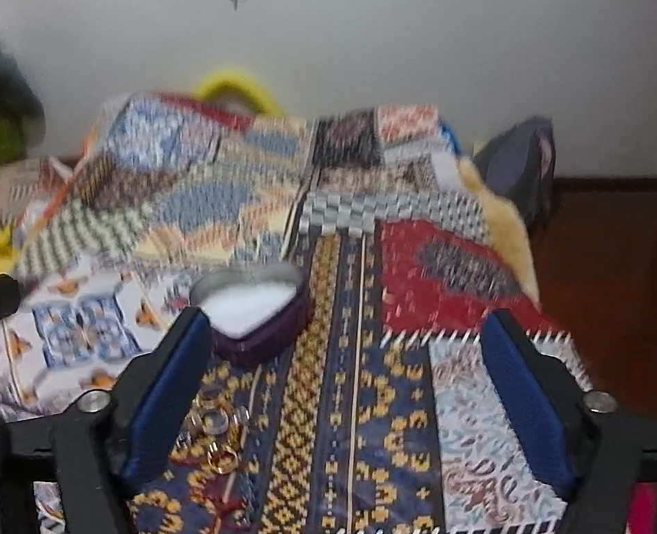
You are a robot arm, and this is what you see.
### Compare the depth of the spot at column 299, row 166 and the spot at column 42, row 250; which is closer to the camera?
spot at column 42, row 250

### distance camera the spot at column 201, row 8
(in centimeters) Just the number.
128

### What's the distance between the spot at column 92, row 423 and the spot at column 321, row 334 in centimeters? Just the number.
27

